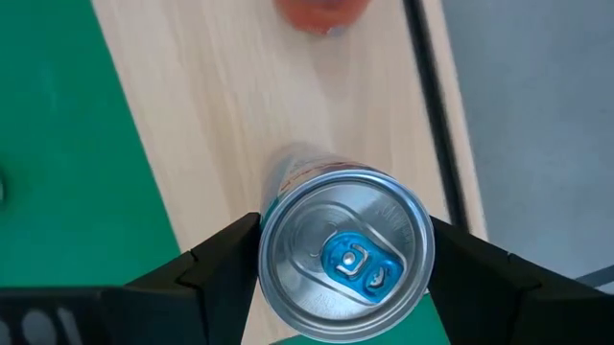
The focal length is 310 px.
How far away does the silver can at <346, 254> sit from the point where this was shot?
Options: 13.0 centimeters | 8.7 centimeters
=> 8.7 centimeters
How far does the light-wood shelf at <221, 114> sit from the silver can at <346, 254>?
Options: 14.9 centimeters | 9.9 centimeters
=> 14.9 centimeters
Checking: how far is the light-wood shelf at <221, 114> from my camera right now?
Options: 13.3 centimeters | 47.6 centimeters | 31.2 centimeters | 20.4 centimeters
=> 20.4 centimeters
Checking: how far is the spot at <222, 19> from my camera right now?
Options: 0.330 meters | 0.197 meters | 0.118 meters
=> 0.197 meters
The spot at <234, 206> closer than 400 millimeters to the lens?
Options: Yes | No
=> Yes
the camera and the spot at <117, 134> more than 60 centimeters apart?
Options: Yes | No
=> No
